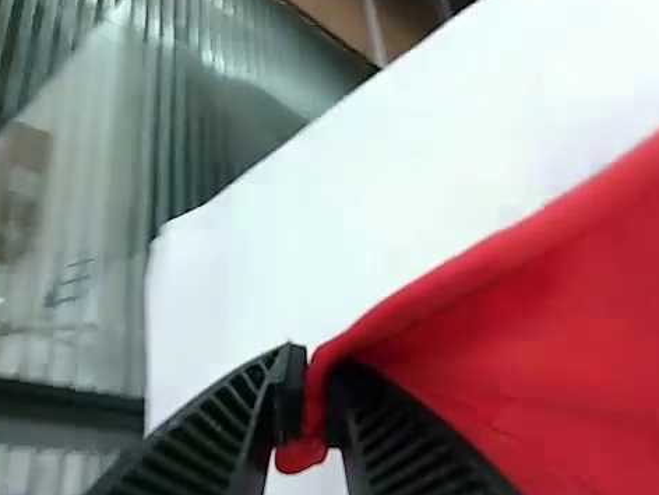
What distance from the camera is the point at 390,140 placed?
486mm

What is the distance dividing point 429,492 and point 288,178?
0.479 m

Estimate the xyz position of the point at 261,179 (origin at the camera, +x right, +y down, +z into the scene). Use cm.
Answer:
(-6.2, -6.2, 58.2)

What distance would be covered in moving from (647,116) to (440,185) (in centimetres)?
13.4

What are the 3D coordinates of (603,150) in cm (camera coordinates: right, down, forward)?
(15.9, -5.6, 36.5)

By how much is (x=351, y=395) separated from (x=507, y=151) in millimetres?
324

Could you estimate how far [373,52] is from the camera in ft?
4.641

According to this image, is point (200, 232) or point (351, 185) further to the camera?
point (200, 232)

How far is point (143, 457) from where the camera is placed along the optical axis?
0.095m

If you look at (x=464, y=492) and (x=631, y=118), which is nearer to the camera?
(x=464, y=492)

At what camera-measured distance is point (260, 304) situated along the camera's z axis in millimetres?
524

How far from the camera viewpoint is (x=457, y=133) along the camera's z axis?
443 millimetres

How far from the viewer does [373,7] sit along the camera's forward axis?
1514 mm

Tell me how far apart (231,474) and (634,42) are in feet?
1.231

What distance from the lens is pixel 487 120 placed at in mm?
429

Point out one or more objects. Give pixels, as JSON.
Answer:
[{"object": "red shirt", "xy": [595, 360]}]

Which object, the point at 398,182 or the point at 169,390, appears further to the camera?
the point at 169,390

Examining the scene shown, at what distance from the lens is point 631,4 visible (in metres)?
0.386
